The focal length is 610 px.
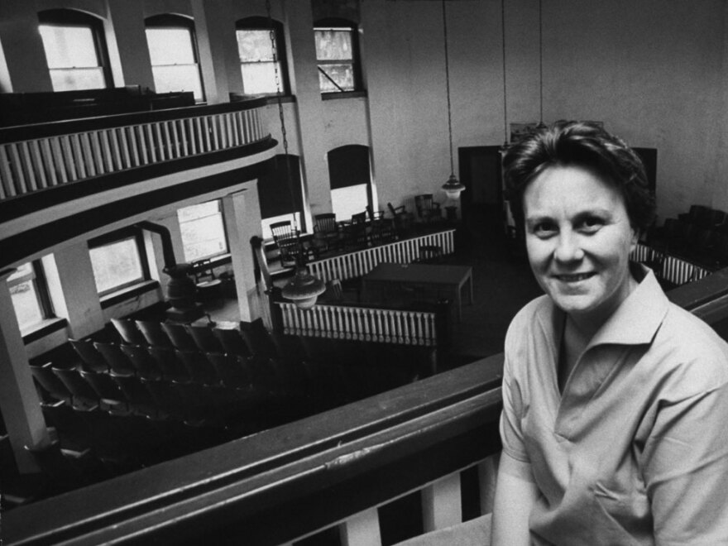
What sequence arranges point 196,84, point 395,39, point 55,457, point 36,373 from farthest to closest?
point 395,39 → point 196,84 → point 36,373 → point 55,457

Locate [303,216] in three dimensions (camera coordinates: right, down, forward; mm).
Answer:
(-1566, -1459, 15680)

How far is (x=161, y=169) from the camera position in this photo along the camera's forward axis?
920cm

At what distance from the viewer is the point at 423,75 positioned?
17312mm

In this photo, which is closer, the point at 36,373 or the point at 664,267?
the point at 36,373

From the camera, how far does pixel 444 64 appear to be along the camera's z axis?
17.3 metres

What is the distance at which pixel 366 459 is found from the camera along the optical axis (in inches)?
47.9

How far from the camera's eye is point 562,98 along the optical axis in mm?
16266

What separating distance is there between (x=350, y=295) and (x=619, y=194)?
11.9 m

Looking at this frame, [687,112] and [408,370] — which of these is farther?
[687,112]

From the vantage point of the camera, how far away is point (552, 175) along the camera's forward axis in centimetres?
117

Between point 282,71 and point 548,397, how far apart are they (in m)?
15.1

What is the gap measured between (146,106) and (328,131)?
636cm

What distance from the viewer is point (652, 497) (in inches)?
41.4

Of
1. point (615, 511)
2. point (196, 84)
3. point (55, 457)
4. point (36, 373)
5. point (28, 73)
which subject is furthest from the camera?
point (196, 84)

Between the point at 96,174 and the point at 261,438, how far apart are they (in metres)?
8.00

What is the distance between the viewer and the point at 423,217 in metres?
17.3

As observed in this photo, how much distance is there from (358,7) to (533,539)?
16510 mm

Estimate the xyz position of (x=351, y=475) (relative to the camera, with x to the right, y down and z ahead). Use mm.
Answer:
(-25, 401, 1207)

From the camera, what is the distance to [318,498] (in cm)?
120

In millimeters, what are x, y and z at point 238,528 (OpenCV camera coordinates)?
(-234, 477, 1139)

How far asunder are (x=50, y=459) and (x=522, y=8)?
50.2ft

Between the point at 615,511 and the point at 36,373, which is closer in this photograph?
the point at 615,511
